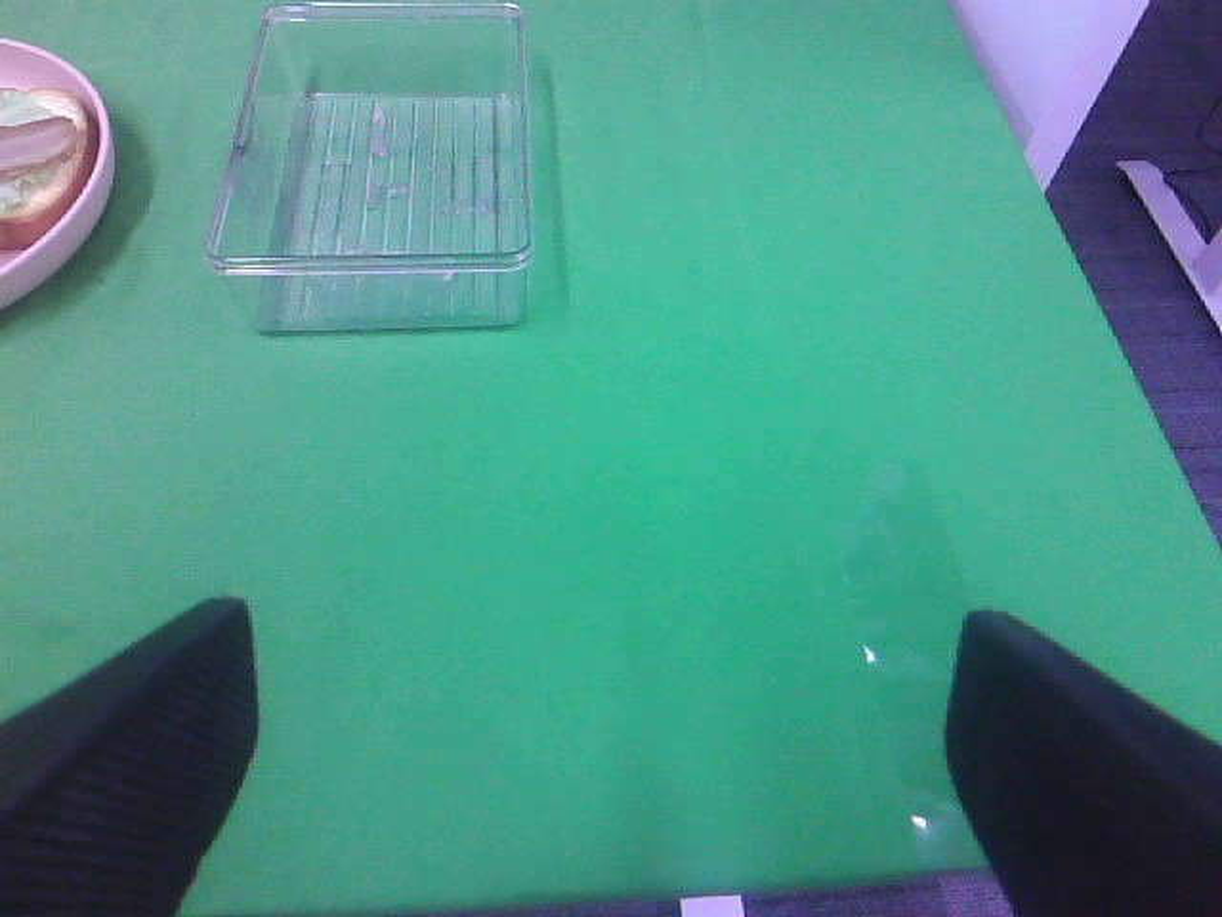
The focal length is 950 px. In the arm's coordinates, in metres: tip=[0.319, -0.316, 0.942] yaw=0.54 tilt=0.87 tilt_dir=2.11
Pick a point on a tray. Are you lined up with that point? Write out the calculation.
Tray: pixel (373, 161)
Where the gripper would land if lowered vertically: (596, 847)
Error right in the image ~ -0.114 m
Error up in the image ~ 0.327 m
Image right, in the arm's axes = (cos(yaw), sin(yaw)) = (cos(0.54), sin(0.54)) = (0.858, 0.514)
Image up, in the arm's axes = (-sin(yaw), cos(yaw)) = (-0.514, 0.858)
Move = error right * image right + error up * image up = -0.114 * (0.858, 0.514) + 0.327 * (-0.514, 0.858) = (-0.266, 0.222) m
Target = tip + move = (0.319, -0.316) + (-0.266, 0.222) = (0.053, -0.094) m
Distance to move = sqrt((-0.266)**2 + 0.222**2) = 0.346 m
Lined up (within 0.02 m)? 0.346 >= 0.02, so no
